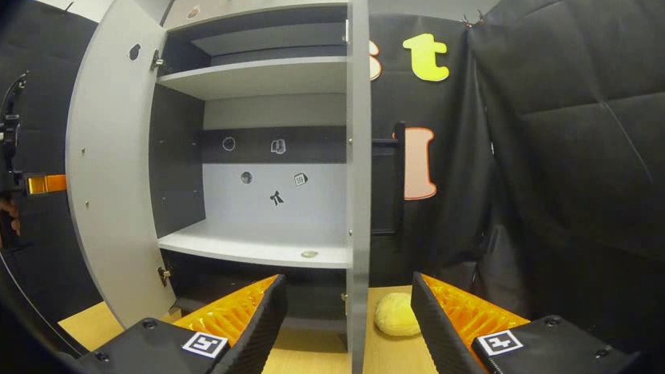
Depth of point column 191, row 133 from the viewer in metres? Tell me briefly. Approximately 0.615 meters.
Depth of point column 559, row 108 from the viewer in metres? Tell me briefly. Approximately 0.424 meters.
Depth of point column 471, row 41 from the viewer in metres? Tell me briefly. Approximately 0.806 meters.
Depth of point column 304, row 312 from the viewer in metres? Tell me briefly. Approximately 0.511 meters.
